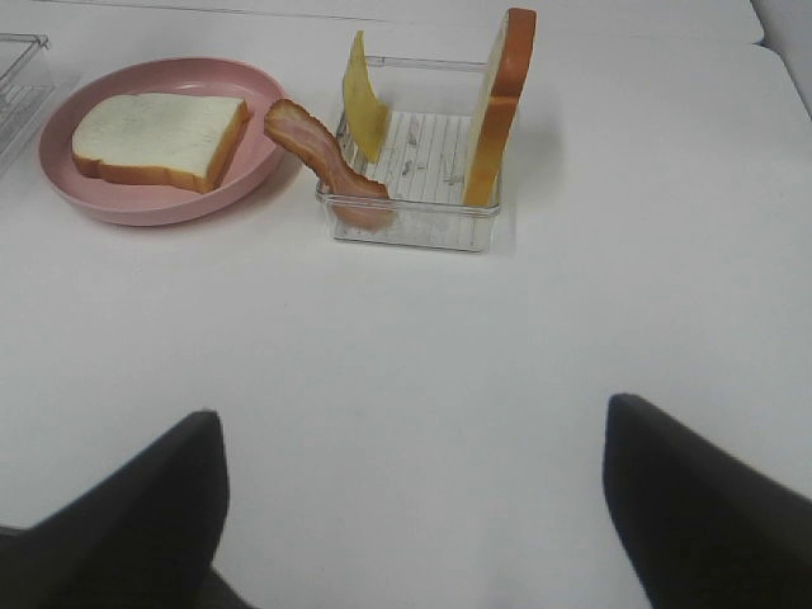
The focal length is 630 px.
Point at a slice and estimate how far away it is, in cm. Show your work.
Location: (145, 138)
Opposite edges: (72, 136), (235, 145)
Size in the image = sqrt((235 - 72)^2 + (145 - 136)^2) = 163 px
Actual size: about 13.4 cm
Distance = focal length * actual size / size in the image = 630 * 13.4 / 163 = 51.8 cm
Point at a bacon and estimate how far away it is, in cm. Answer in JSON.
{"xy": [292, 127], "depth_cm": 44.8}
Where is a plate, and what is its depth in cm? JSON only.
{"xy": [119, 203], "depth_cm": 50.9}
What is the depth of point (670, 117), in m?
0.581
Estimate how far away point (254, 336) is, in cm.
43.0
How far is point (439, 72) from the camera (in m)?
0.564
